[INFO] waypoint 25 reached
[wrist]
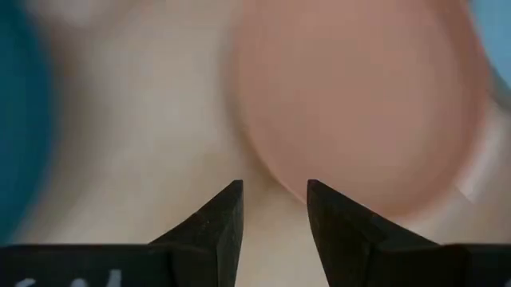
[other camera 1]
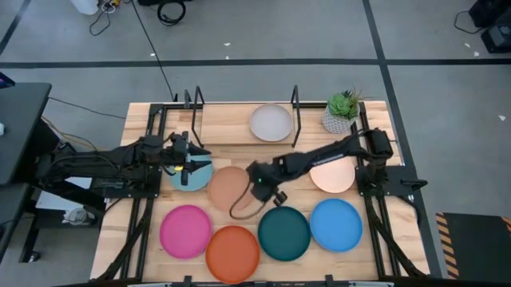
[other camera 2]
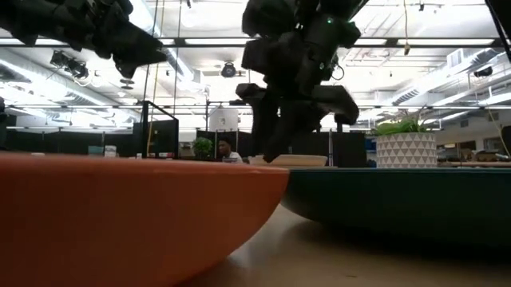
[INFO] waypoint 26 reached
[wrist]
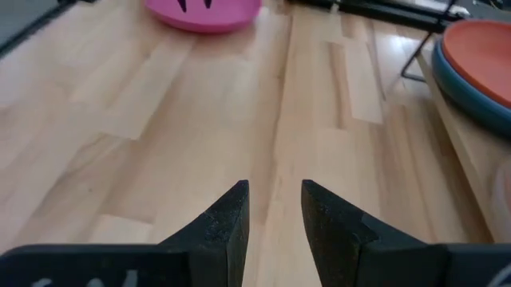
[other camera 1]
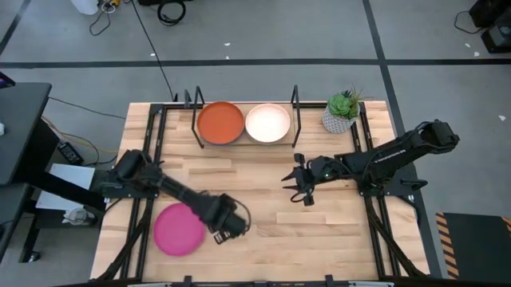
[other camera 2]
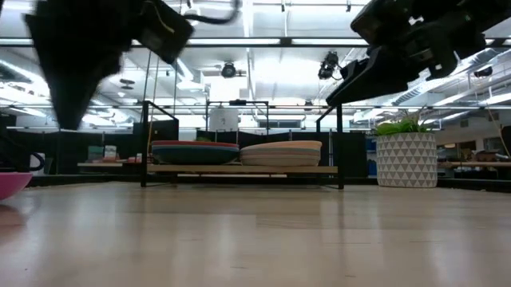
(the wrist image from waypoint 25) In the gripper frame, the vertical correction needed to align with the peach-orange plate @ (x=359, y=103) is 20 millimetres up.
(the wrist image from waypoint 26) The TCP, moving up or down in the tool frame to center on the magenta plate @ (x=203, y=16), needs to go 105 millimetres up.
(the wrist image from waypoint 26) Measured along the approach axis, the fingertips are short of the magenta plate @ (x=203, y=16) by 370 millimetres.
